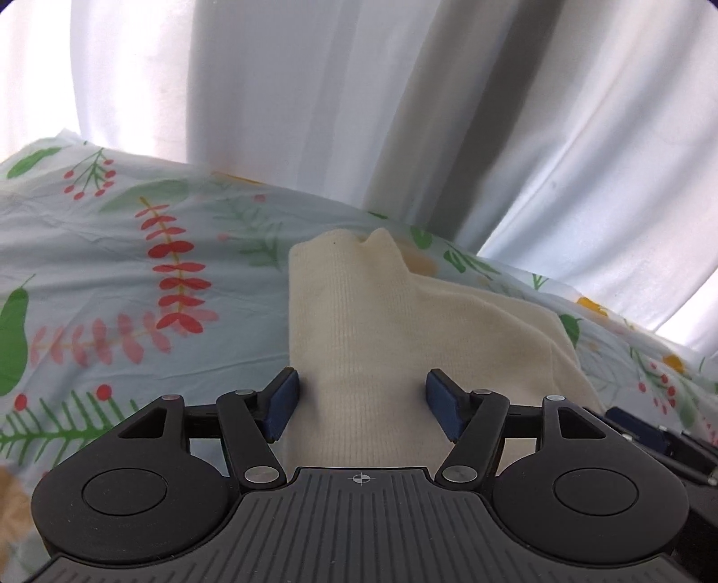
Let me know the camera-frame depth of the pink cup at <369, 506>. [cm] This photo doesn't show any pink cup.
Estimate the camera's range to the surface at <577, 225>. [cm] About 29.7 centimeters.
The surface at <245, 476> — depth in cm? About 5.9 centimeters.
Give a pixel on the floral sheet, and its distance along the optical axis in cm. <134, 269>, 18.7 centimeters
